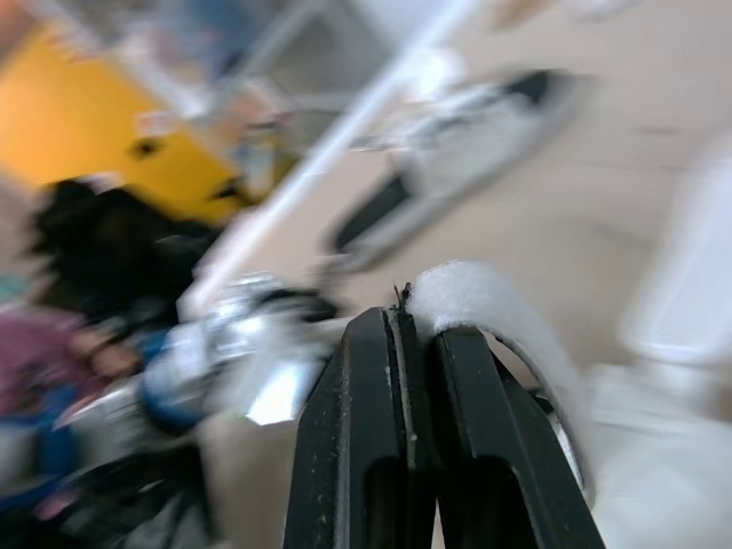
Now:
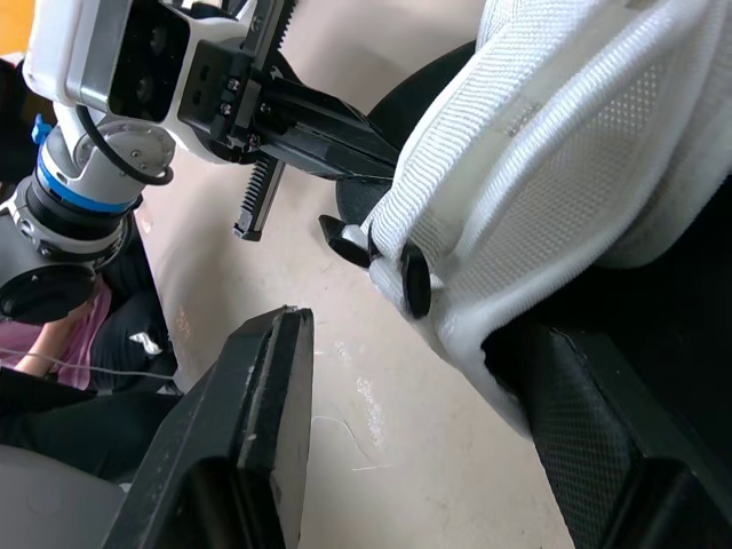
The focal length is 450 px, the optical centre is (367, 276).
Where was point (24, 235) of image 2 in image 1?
[119, 428]
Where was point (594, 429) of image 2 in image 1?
on the gripper
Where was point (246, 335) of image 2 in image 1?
on the gripper
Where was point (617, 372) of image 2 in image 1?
on the gripper
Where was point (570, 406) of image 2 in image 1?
on the gripper
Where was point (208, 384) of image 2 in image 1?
on the gripper
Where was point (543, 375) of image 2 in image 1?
on the gripper
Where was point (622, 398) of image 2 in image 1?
on the gripper
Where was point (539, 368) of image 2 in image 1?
on the gripper
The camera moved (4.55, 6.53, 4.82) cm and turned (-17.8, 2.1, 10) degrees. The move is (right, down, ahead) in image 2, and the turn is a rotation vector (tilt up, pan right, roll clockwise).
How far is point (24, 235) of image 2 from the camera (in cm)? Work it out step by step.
In image 1: (119, 428)
Lens distortion: small
With the camera's turn undone = (119, 428) rotated by (17.8, -2.1, -10) degrees = (132, 324)
Parallax in x = 132 - 24 = 108 px
Pixels from centre = 132 - 367 = -235 px
Depth = (focal length * move right - pixels from centre * move ahead) / parallax = (450 * 4.55 - (-235) * 4.82) / 108 = (2047.5 - (-1132.7)) / 108 = 3180.2 / 108 = 29.4 cm
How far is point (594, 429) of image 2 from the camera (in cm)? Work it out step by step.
In image 1: it moves with the camera, so can't triangulate
Estimated depth: about 6.4 cm
